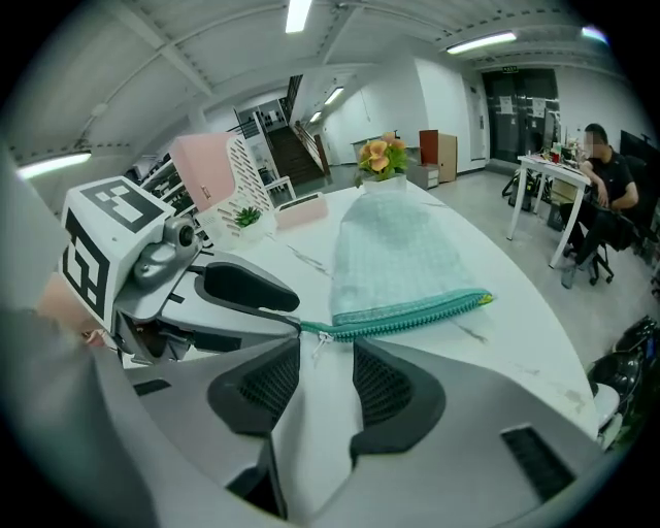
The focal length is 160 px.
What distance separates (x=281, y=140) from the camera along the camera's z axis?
399.7 centimetres

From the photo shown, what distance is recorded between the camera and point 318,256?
246 millimetres

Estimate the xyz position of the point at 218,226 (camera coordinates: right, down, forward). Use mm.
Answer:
(-287, -91, 354)

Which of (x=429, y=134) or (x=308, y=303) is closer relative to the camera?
(x=308, y=303)

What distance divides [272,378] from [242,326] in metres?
0.04

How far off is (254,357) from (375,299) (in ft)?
0.33

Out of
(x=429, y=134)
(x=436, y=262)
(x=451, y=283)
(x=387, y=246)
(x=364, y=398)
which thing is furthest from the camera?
(x=429, y=134)

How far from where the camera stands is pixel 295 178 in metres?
4.59

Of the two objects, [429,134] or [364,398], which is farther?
[429,134]

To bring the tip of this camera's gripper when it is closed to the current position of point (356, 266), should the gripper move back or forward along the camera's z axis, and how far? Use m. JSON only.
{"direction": "forward", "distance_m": 0.052}

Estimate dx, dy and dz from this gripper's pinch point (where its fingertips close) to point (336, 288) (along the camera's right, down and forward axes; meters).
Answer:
(0.016, -0.026, 0.047)

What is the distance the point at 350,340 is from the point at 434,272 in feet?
0.33

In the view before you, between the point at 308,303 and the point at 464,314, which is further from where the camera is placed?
the point at 308,303

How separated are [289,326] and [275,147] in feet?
18.14

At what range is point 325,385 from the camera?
10.1 centimetres

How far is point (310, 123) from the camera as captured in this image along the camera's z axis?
3944 mm

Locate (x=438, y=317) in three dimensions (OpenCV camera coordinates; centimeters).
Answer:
(8.6, 4.4, 10.2)

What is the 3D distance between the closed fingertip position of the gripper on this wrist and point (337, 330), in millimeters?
23

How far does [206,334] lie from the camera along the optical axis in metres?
0.08

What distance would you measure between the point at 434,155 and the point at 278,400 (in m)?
3.34

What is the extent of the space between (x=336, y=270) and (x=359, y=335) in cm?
7.5

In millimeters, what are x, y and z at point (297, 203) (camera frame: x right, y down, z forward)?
(-76, -145, 376)

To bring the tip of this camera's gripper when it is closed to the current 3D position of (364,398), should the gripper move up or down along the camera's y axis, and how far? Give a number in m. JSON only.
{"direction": "down", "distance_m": 0.047}

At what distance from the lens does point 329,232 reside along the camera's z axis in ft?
0.99

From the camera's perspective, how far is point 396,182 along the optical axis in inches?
9.95

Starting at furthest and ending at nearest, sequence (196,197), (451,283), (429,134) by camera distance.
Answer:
1. (429,134)
2. (196,197)
3. (451,283)

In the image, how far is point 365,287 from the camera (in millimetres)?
139
